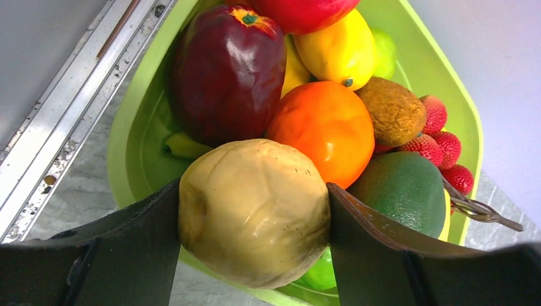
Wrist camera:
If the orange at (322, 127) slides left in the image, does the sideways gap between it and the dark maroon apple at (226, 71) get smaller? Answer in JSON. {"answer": "yes"}
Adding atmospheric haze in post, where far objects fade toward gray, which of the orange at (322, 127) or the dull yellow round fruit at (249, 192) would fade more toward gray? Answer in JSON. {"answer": "the orange"}
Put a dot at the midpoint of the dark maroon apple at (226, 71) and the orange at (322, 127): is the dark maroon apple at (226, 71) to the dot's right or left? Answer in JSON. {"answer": "left"}
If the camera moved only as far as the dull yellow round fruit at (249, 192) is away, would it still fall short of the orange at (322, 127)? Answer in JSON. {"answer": "yes"}
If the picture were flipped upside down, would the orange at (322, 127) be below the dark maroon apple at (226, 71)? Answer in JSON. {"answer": "no"}
